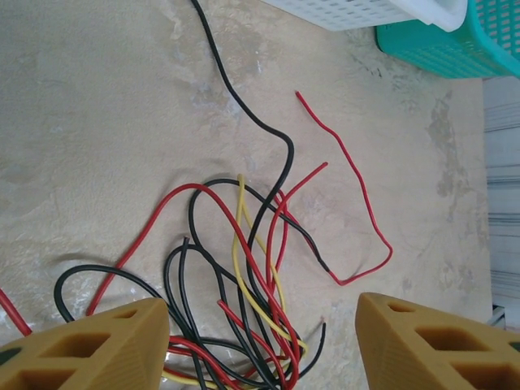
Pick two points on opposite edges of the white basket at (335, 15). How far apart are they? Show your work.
Physical size ≈ 13.0 cm
Opposite edges: (296, 15), (465, 15)
Size in pixels = 465 - 296 = 169 px
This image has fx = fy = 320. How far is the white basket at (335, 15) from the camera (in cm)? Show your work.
Distance from the camera = focal length · physical size / size in pixels = 320 · 13.0 / 169 = 24.6 cm
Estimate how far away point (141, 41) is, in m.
0.193
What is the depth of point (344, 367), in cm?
30.6
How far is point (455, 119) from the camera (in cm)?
50.2
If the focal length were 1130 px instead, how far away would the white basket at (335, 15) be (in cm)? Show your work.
Distance from the camera = focal length · physical size / size in pixels = 1130 · 13.0 / 169 = 86.9 cm
